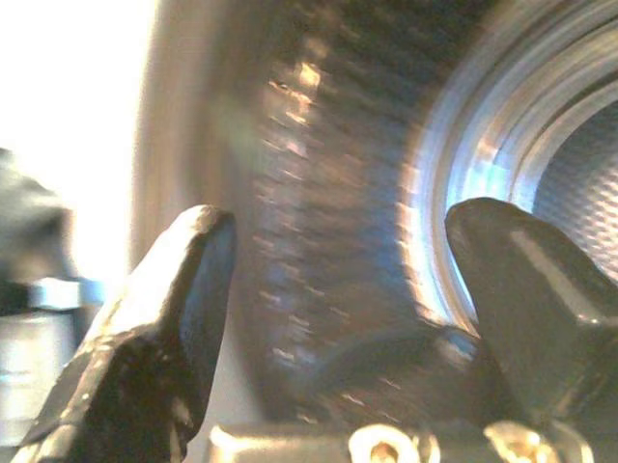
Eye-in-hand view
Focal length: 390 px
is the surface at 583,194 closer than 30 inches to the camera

yes

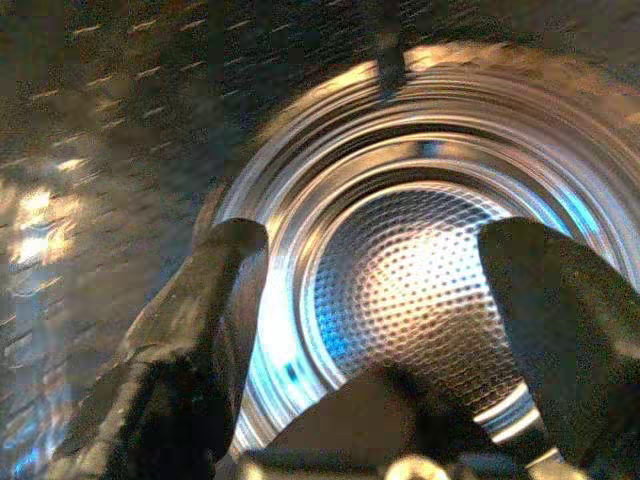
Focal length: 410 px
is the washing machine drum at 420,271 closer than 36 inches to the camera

yes

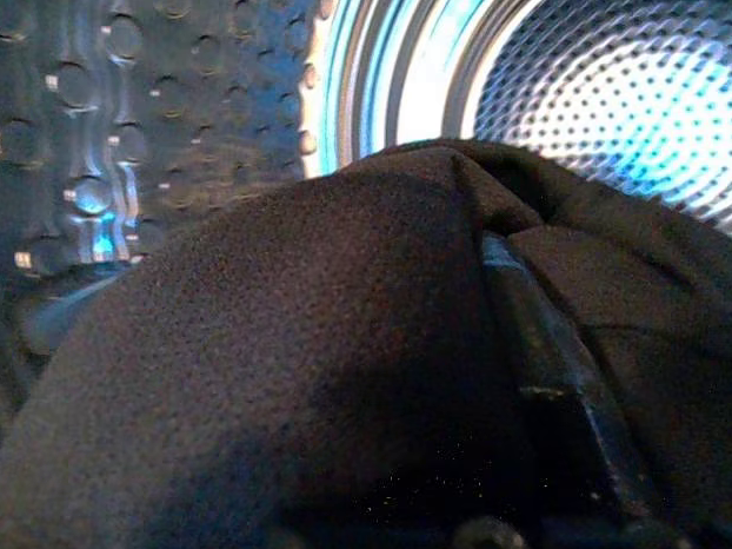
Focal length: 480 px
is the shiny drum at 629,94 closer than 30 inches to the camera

yes

